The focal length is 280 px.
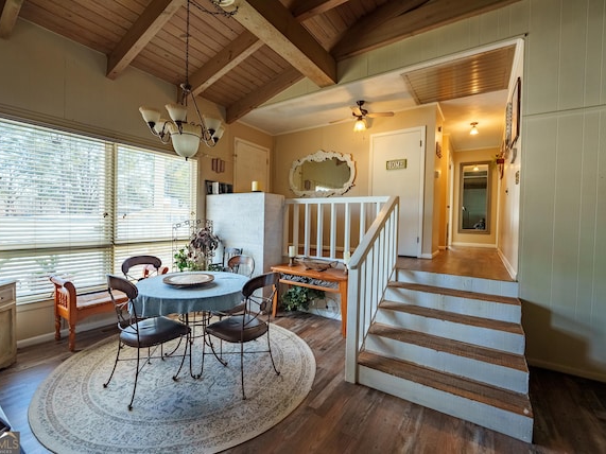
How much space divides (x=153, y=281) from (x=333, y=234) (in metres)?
2.32

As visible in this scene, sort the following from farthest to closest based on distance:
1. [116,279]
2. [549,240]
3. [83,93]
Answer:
[83,93], [549,240], [116,279]

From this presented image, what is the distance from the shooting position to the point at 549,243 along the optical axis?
8.93ft

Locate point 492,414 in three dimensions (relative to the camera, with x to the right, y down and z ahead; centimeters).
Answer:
(127, 125, 193)

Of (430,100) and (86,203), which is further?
(430,100)

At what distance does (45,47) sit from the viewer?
292cm

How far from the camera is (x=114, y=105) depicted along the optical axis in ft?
11.5

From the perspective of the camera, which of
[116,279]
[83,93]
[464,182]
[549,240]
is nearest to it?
[116,279]

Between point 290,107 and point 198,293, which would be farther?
point 290,107

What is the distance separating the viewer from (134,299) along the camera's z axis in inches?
81.6

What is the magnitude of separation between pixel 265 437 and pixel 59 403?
1.57 meters

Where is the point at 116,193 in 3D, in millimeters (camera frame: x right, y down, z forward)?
(-2434, -434, 3552)

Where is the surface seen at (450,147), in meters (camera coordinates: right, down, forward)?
(3.24, -1.74, 6.34)

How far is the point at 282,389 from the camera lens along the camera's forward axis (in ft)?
7.47

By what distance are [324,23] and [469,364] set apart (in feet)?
12.8

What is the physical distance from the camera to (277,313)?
414 centimetres

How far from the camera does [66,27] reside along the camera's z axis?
2.97 m

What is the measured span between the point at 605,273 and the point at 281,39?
12.2 ft

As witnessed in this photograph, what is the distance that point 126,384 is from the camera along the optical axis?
228 cm

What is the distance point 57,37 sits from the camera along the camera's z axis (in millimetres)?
3010

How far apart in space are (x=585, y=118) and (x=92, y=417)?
15.2ft

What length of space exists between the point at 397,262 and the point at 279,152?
11.6 feet
